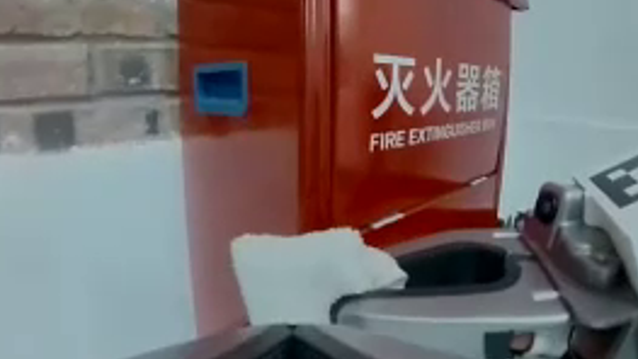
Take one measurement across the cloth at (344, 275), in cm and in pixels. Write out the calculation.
Real size ≈ 8.1 cm
Endpoints: (237, 283), (402, 271)
Size in pixels = √((402 − 237)² + (283 − 271)²) = 165 px
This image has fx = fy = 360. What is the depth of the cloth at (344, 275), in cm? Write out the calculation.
Distance from the camera = focal length × real size ÷ size in pixels = 360 × 8.1 ÷ 165 = 17.7 cm
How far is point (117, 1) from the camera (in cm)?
36.5
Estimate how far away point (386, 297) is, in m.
0.16
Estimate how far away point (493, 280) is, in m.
0.17
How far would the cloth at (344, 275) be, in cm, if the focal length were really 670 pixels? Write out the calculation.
Distance from the camera = focal length × real size ÷ size in pixels = 670 × 8.1 ÷ 165 = 32.9 cm
